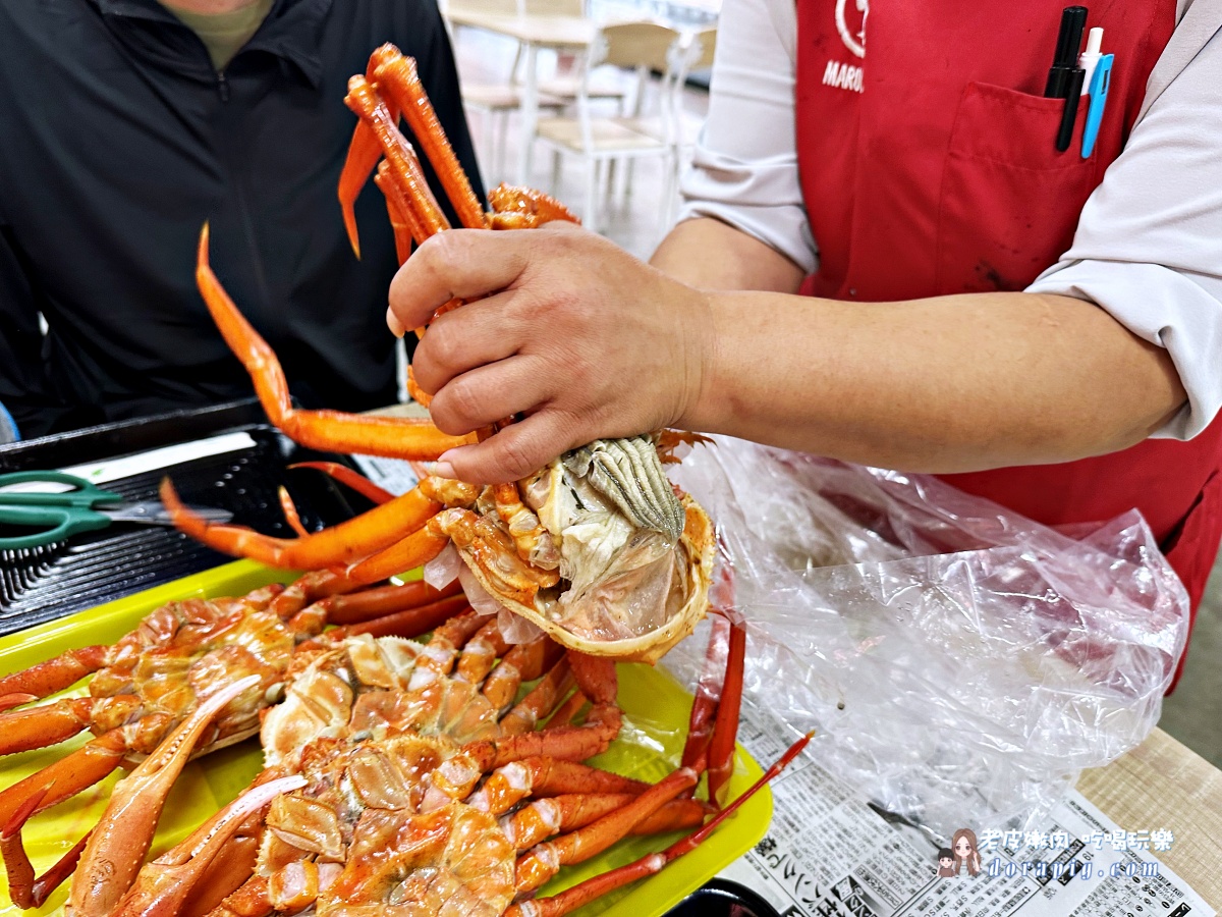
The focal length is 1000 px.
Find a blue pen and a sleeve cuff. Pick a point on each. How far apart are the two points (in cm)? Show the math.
Blue pen: at (1096, 103), depth ≈ 42.0 cm
Sleeve cuff: at (752, 202), depth ≈ 56.6 cm
Difference across the image ≈ 12.4 cm
Depth difference = 56.6 − 42.0 = 14.6 cm
Distance = √(difference across the image² + depth difference²) = √(12.4² + 14.6²) = 19.2 cm
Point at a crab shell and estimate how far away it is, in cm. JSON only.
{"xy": [660, 636], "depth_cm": 41.0}
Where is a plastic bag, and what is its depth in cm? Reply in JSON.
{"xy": [935, 632], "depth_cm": 46.1}
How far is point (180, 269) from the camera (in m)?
0.755
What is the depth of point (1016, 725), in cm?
43.7
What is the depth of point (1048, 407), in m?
0.384
